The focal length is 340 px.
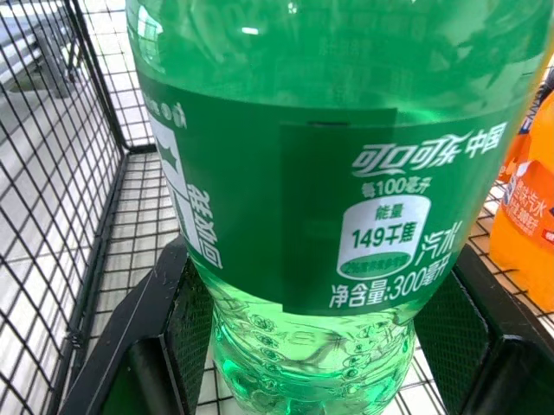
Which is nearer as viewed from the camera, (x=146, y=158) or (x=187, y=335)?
(x=187, y=335)

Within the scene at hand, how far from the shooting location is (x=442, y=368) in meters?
0.071

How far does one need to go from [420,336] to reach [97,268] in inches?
7.24

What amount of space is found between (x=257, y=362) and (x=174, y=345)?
0.87 inches

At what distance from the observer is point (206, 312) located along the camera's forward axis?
0.255 feet

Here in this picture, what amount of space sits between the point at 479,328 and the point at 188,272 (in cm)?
5.6

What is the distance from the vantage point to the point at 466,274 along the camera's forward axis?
67mm

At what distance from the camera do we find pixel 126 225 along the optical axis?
0.226 metres

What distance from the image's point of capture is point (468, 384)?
0.063 m

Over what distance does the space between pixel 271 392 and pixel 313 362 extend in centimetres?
1.7

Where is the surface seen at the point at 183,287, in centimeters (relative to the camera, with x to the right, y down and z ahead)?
(-1.8, 1.5, 6.7)

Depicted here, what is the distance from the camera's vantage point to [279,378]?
0.076 m

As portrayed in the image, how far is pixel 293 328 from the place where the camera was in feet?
0.211

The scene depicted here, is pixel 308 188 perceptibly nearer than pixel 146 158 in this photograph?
Yes

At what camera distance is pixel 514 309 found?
6.0 centimetres

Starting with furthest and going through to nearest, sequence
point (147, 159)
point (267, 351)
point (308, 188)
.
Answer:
point (147, 159) > point (267, 351) > point (308, 188)

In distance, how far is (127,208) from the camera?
238 millimetres

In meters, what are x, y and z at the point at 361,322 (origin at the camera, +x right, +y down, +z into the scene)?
(0.016, 0.021, 0.063)

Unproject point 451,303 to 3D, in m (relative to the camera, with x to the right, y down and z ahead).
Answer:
(0.035, 0.019, 0.068)

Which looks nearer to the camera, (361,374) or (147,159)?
(361,374)

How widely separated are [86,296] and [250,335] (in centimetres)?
15.2

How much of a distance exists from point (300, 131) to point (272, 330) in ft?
0.131

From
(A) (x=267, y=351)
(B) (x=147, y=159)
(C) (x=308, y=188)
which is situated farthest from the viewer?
(B) (x=147, y=159)
